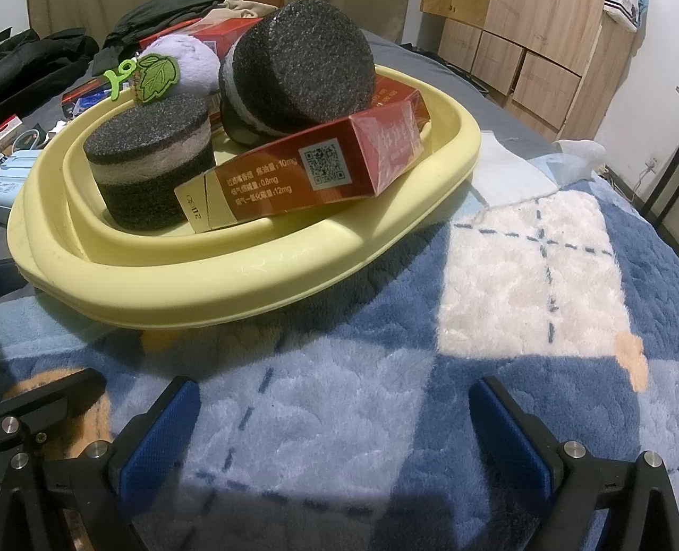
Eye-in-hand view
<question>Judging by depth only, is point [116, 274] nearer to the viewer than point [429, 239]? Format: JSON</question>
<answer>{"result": true}</answer>
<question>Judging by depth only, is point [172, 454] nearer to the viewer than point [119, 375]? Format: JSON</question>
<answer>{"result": true}</answer>
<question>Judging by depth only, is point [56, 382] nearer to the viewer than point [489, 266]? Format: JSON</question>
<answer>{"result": true}</answer>
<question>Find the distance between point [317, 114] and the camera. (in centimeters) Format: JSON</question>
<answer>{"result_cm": 11.6}</answer>
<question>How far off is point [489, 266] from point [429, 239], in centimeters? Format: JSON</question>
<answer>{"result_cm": 2.8}</answer>
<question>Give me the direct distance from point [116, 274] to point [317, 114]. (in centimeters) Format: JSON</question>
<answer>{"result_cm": 9.0}</answer>
